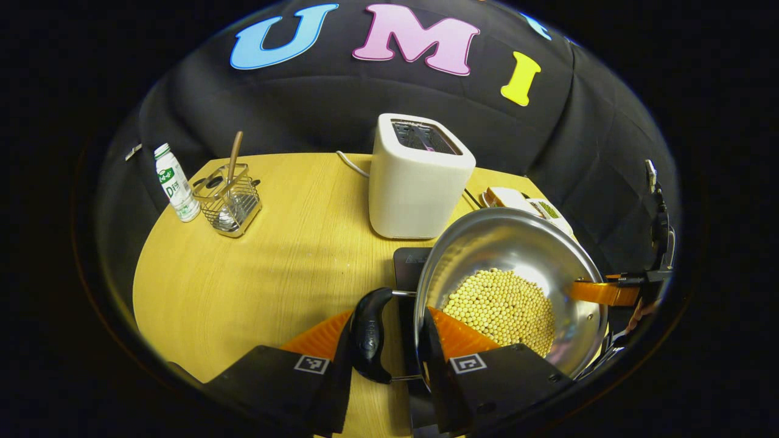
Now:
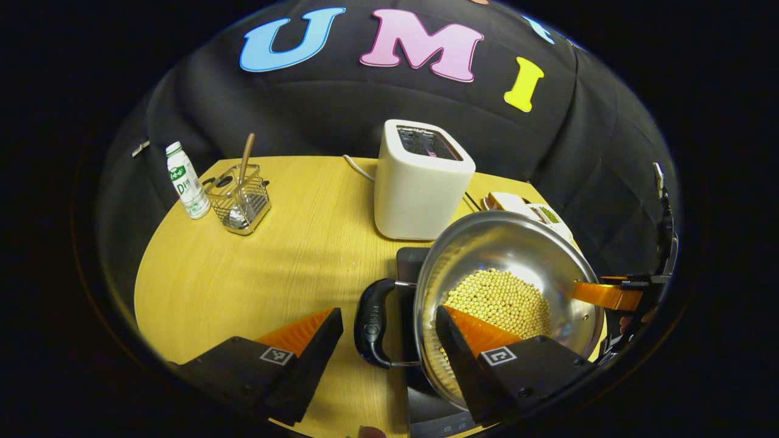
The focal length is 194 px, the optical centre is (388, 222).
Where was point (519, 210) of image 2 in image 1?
[521, 207]
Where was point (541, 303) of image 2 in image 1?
[544, 303]
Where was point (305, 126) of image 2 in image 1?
[297, 122]
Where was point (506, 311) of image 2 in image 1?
[510, 313]
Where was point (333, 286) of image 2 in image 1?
[328, 290]
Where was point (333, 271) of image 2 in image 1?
[328, 274]
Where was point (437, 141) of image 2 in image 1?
[434, 135]
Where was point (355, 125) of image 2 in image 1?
[348, 120]
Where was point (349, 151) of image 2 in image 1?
[342, 147]
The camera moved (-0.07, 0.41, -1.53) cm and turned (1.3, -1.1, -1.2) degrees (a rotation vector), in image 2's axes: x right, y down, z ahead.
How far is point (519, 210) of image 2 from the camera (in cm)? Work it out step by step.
Same point in image 1: (521, 207)
Lens distortion: too large to triangulate
Depth by eye: about 33.8 cm
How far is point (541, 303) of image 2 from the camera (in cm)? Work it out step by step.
Same point in image 1: (544, 303)
Lens distortion: too large to triangulate
Depth by eye: about 18.9 cm
